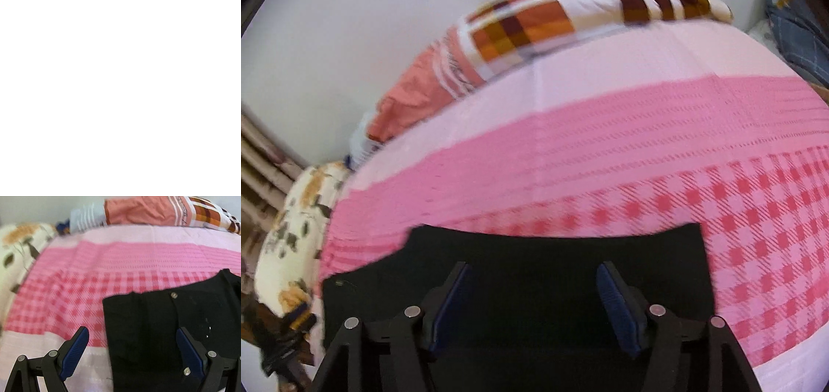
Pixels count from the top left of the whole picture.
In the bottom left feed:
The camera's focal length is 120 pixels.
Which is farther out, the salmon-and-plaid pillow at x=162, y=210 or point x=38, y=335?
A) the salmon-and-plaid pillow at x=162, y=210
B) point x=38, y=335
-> A) the salmon-and-plaid pillow at x=162, y=210
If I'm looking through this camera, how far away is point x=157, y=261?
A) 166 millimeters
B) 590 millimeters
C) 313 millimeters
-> C) 313 millimeters
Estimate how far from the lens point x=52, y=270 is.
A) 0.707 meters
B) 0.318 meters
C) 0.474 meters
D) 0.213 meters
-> B) 0.318 meters
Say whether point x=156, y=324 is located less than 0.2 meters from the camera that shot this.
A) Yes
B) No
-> A) Yes
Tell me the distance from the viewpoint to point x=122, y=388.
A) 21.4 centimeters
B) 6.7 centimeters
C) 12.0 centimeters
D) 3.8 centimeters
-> C) 12.0 centimeters
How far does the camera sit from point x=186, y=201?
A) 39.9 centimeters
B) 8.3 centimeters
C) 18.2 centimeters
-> A) 39.9 centimeters
